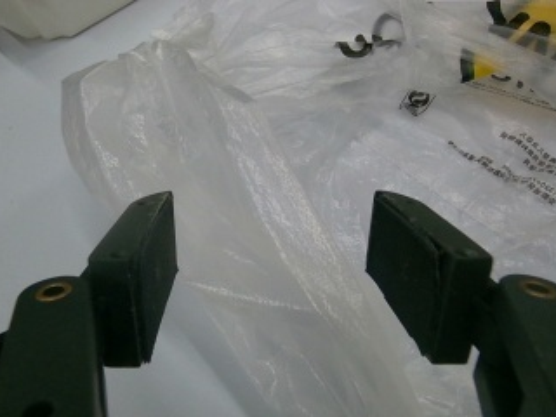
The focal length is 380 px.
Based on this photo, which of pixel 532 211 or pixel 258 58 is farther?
pixel 258 58

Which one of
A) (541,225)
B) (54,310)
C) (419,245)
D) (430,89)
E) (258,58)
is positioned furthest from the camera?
(258,58)

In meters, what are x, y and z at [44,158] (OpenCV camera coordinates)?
(-0.157, -0.033, 0.241)

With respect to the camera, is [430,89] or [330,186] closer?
[330,186]

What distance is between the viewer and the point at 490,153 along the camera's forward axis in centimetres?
20.6

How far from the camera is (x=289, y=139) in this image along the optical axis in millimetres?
225

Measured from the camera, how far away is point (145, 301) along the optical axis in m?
0.072

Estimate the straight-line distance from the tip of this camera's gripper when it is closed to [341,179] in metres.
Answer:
0.101

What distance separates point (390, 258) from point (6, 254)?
0.208 m

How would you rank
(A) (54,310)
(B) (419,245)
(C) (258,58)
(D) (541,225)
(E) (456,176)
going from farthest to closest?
(C) (258,58) → (E) (456,176) → (D) (541,225) → (B) (419,245) → (A) (54,310)

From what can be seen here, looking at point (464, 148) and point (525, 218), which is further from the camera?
point (464, 148)

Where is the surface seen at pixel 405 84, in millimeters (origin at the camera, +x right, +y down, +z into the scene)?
(76, -75, 232)

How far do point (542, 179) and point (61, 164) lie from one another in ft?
0.901

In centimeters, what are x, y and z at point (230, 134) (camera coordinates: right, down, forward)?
(-1.8, -2.8, 14.1)

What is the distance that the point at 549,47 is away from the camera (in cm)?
20.3

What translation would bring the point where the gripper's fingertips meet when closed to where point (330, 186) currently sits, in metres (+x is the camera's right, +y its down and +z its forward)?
(0.027, -0.018, 0.091)

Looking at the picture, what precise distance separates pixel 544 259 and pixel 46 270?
0.238 m

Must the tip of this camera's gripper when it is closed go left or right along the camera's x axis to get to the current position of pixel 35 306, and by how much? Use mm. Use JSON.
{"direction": "left", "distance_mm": 42}

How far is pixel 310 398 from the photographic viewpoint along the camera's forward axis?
0.141 m

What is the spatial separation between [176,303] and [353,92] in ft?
0.535

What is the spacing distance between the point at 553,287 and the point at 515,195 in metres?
0.137

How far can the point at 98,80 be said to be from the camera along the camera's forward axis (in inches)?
6.17

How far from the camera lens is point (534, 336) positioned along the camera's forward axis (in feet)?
0.193

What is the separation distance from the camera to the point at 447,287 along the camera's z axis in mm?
74

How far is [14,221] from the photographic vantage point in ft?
0.697

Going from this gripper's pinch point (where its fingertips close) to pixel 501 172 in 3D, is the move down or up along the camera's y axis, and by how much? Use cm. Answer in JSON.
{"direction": "up", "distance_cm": 2.4}

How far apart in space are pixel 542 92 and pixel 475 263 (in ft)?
0.607
